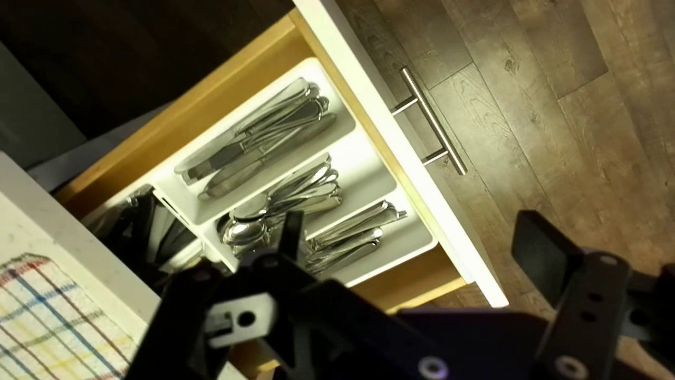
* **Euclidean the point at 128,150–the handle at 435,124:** 14.2 inches
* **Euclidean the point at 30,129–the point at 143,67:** 16.0 inches
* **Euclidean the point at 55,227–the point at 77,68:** 45.3 inches
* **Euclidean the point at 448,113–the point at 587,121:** 16.5 inches
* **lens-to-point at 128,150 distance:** 17.9 inches
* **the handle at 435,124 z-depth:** 17.6 inches
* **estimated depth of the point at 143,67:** 50.5 inches
